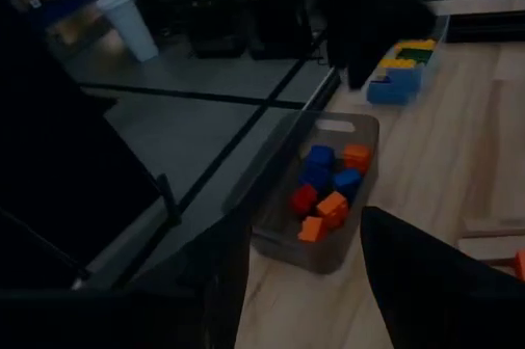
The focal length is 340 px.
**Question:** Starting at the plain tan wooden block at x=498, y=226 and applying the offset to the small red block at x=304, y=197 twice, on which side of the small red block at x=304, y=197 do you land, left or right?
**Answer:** left

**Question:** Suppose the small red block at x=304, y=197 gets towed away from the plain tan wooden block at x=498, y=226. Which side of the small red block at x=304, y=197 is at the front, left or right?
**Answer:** left

